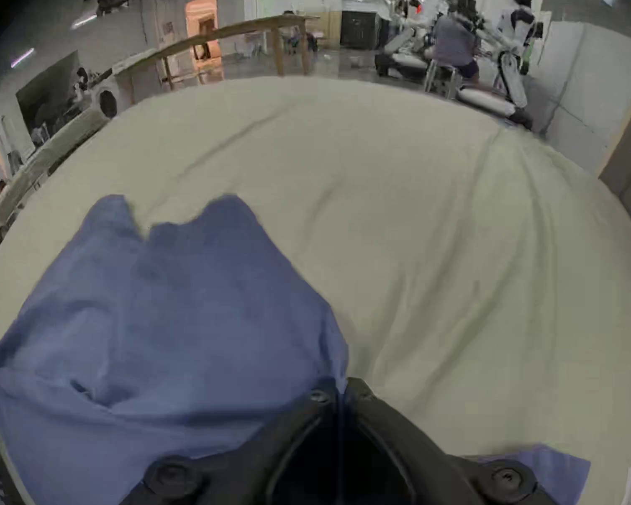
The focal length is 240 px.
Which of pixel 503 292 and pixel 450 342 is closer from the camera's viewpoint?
pixel 450 342

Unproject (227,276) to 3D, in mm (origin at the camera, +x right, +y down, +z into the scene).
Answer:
(-61, 15, 159)

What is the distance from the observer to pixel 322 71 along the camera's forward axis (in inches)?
117.82

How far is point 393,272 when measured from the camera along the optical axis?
0.172 meters

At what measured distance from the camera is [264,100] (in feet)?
1.548

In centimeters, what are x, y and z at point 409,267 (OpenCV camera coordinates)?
(7.3, 1.1, 17.4)

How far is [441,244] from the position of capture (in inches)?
7.38

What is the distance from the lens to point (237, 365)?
12.3cm

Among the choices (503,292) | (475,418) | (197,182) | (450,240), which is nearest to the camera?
(475,418)

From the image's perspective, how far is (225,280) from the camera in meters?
0.156

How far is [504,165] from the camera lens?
29.8 centimetres

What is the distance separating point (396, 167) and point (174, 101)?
83.5 centimetres

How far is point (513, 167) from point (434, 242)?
0.293m

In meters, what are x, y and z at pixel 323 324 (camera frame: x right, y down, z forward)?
(0.004, 0.043, 0.138)

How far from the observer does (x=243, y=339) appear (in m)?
0.132

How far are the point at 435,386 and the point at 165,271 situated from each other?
20.8 cm

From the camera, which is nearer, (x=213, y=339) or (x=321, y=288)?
(x=213, y=339)

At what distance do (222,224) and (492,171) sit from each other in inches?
14.30

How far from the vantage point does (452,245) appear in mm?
187

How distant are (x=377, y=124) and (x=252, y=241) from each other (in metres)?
0.308

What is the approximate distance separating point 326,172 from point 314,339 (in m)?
0.187

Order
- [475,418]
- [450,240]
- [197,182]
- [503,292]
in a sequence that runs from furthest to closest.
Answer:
[197,182] → [450,240] → [503,292] → [475,418]

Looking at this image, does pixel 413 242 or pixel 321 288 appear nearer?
pixel 321 288
